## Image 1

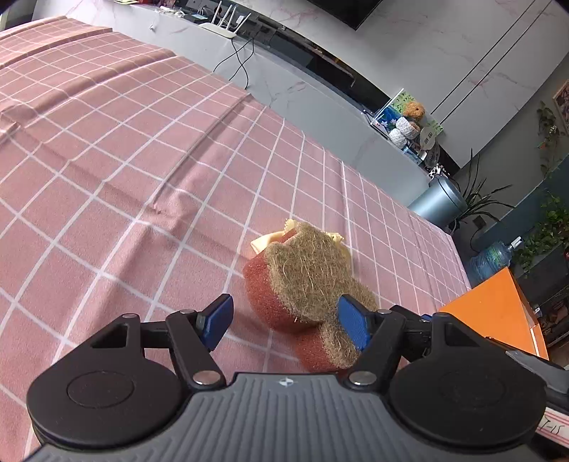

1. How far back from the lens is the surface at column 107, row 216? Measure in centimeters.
14.9 cm
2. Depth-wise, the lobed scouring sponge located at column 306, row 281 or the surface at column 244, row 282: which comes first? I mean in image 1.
The lobed scouring sponge located at column 306, row 281
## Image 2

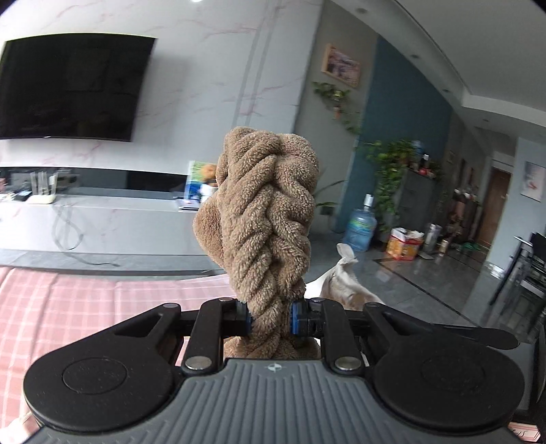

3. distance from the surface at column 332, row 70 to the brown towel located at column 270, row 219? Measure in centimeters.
233.0 cm
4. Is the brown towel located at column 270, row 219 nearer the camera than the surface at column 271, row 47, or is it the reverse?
The brown towel located at column 270, row 219
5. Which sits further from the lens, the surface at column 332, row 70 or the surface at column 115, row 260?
The surface at column 332, row 70
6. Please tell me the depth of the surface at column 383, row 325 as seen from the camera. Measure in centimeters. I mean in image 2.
8.0 cm
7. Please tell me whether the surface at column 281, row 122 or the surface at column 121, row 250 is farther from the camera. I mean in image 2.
The surface at column 281, row 122
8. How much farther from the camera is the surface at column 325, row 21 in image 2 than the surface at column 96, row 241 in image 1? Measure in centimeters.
153.3 cm
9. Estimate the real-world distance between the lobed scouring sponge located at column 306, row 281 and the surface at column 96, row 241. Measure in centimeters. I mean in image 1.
13.4 cm
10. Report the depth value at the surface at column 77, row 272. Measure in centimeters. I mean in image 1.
11.7 cm
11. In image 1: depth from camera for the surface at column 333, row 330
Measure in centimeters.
14.4 cm
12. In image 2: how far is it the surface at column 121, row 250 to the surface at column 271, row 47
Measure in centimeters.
177.8 cm
